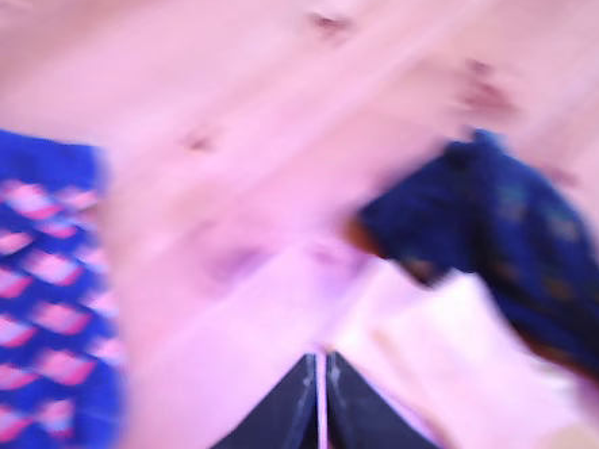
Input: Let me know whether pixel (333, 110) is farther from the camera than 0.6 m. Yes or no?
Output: no
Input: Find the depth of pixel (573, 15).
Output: Maybe 0.546 m.
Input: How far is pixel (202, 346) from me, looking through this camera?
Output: That's 0.362 m.
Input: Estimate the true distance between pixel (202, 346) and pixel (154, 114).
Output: Roughly 0.159 m in a straight line.
